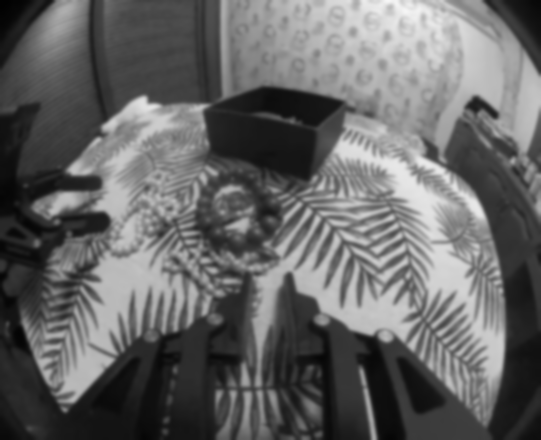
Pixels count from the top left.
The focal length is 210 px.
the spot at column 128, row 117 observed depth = 53 centimeters.
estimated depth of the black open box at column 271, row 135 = 18 centimeters.
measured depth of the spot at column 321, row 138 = 17 centimeters.
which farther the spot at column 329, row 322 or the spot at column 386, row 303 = The spot at column 386, row 303.
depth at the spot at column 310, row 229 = 16 centimeters.
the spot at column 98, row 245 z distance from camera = 15 centimeters.
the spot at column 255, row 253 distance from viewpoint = 14 centimeters.
